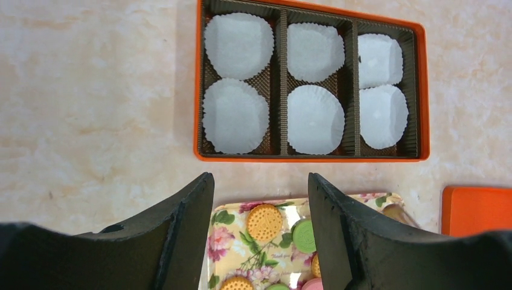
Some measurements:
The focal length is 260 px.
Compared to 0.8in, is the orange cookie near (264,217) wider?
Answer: Yes.
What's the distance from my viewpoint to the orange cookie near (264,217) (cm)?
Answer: 33.3cm.
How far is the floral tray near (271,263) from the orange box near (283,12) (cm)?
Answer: 32.7cm.
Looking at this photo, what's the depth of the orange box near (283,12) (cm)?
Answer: 33.1cm.
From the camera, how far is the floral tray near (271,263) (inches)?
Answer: 13.7in.
